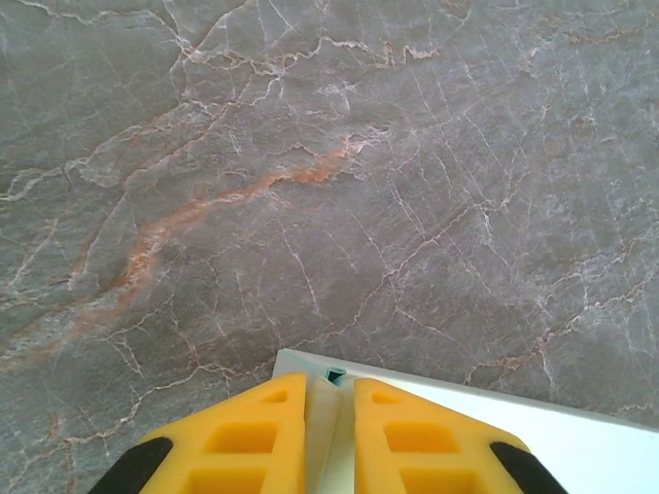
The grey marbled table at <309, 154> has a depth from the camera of 13.8 cm.
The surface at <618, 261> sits 19.0 cm from the camera.
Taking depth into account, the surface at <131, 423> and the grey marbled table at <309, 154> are 9.8 cm apart.
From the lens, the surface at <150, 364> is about 11.6 cm away.
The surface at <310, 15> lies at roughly 14.2 cm from the camera.
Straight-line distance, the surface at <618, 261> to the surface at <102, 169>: 21.8 cm.
